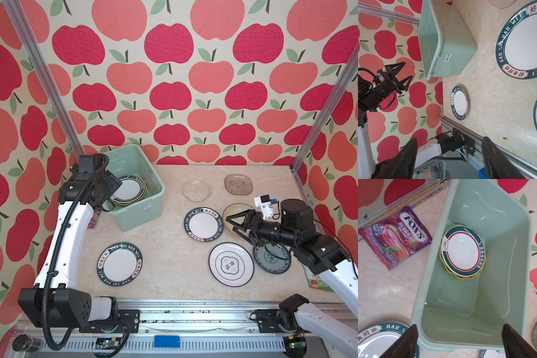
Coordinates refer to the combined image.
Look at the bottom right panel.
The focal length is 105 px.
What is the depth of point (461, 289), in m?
0.397
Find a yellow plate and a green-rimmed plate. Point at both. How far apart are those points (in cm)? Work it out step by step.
Yellow plate: at (463, 278), depth: about 37.3 cm
Green-rimmed plate: at (461, 251), depth: about 40.4 cm
Gap across the image: about 9.2 cm
Depth gap = 40.4 - 37.3 = 3.1 cm
Distance = sqrt(gap across the image^2 + depth gap^2) = sqrt(9.2^2 + 3.1^2) = 9.7 cm
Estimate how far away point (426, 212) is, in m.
0.379
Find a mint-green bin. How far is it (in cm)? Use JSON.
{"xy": [500, 250], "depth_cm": 38.3}
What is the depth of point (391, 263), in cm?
29.4
